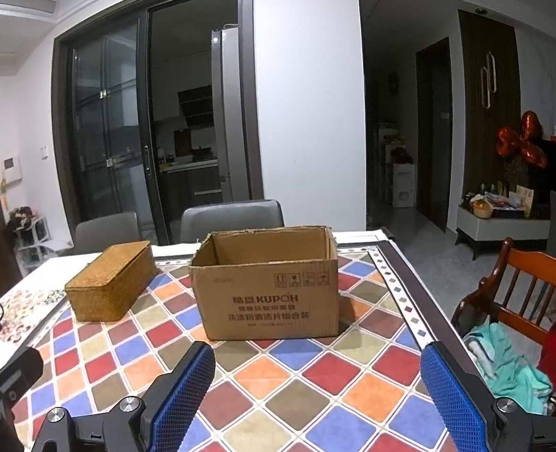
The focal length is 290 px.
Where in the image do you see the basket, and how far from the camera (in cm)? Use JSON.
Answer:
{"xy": [111, 283], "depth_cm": 55.7}

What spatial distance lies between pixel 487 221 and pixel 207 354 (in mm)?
2487

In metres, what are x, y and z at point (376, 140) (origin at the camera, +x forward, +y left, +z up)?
(3.853, -1.351, 1.237)

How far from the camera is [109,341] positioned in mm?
496

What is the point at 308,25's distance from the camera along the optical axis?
4.403ft

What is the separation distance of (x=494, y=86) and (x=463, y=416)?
282.9cm

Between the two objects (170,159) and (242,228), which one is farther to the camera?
(170,159)

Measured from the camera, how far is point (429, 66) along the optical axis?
9.070ft

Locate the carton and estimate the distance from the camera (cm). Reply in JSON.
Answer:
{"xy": [269, 292], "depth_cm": 43.2}

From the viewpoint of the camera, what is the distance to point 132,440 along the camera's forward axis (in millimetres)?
55

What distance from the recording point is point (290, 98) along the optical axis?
4.891 ft

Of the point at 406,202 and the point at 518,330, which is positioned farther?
the point at 406,202

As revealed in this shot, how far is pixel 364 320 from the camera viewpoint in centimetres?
49.0

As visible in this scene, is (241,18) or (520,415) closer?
(520,415)

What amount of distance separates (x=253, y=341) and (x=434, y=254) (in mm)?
2252

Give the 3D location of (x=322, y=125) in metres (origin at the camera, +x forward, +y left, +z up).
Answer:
(1.525, -0.229, 0.557)

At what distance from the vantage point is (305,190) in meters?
1.650

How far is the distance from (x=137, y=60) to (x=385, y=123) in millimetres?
3460

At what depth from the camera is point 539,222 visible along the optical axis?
1853mm
